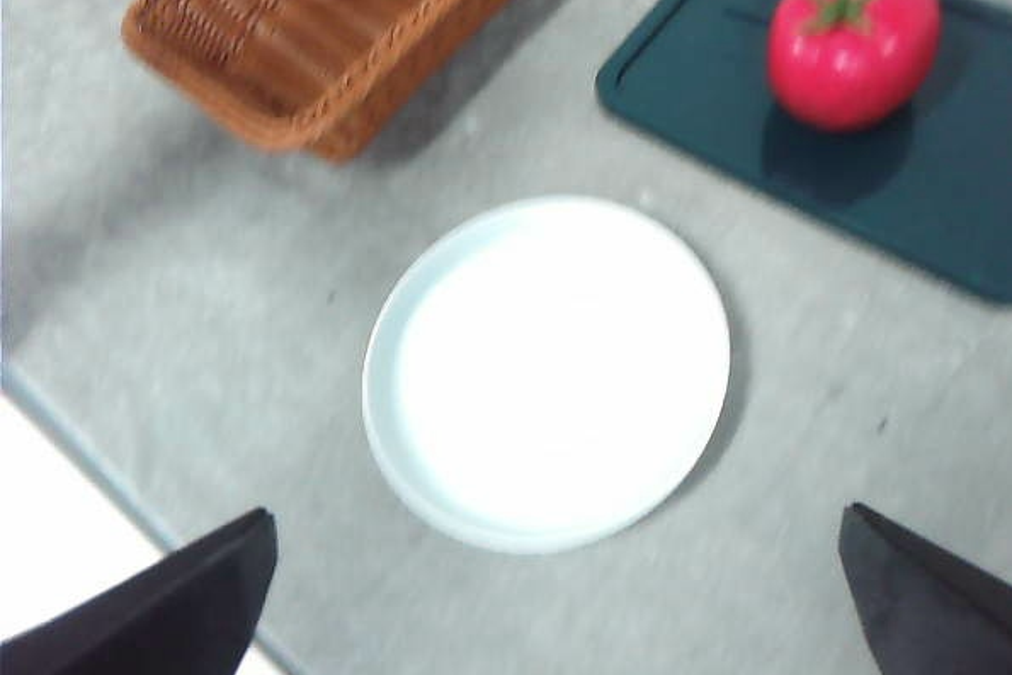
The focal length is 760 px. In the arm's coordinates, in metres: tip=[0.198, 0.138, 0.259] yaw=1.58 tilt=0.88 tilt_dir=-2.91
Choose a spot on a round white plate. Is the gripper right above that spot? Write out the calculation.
Round white plate: pixel (548, 369)
Going straight down, the gripper lands at: (698, 664)
Error right in the picture ~ -0.065 m
Error up in the picture ~ 0.140 m
Picture right, in the arm's axes = (cos(yaw), sin(yaw)) = (cos(1.58), sin(1.58)) = (-0.009, 1.000)
Picture up, in the arm's axes = (-sin(yaw), cos(yaw)) = (-1.000, -0.009)
Move = error right * picture right + error up * picture up = -0.065 * (-0.009, 1.000) + 0.140 * (-1.000, -0.009) = (-0.139, -0.066) m
Target = tip + move = (0.198, 0.138) + (-0.139, -0.066) = (0.059, 0.072) m
Distance to move = sqrt((-0.139)**2 + (-0.066)**2) = 0.154 m
Lined up (within 0.02 m)? 0.154 >= 0.02, so no
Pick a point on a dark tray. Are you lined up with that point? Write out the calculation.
Dark tray: pixel (953, 196)
Going straight down, the gripper lands at: (698, 664)
Error right in the picture ~ 0.141 m
Error up in the picture ~ 0.212 m
Picture right, in the arm's axes = (cos(yaw), sin(yaw)) = (cos(1.58), sin(1.58)) = (-0.009, 1.000)
Picture up, in the arm's axes = (-sin(yaw), cos(yaw)) = (-1.000, -0.009)
Move = error right * picture right + error up * picture up = 0.141 * (-0.009, 1.000) + 0.212 * (-1.000, -0.009) = (-0.213, 0.139) m
Target = tip + move = (0.198, 0.138) + (-0.213, 0.139) = (-0.015, 0.277) m
Distance to move = sqrt((-0.213)**2 + 0.139**2) = 0.254 m
Lined up (within 0.02 m)? 0.254 >= 0.02, so no
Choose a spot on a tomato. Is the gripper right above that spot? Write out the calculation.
Tomato: pixel (852, 39)
Going straight down, the gripper lands at: (698, 664)
Error right in the picture ~ 0.096 m
Error up in the picture ~ 0.260 m
Picture right, in the arm's axes = (cos(yaw), sin(yaw)) = (cos(1.58), sin(1.58)) = (-0.009, 1.000)
Picture up, in the arm's axes = (-sin(yaw), cos(yaw)) = (-1.000, -0.009)
Move = error right * picture right + error up * picture up = 0.096 * (-0.009, 1.000) + 0.260 * (-1.000, -0.009) = (-0.261, 0.094) m
Target = tip + move = (0.198, 0.138) + (-0.261, 0.094) = (-0.063, 0.232) m
Distance to move = sqrt((-0.261)**2 + 0.094**2) = 0.277 m
Lined up (within 0.02 m)? 0.277 >= 0.02, so no
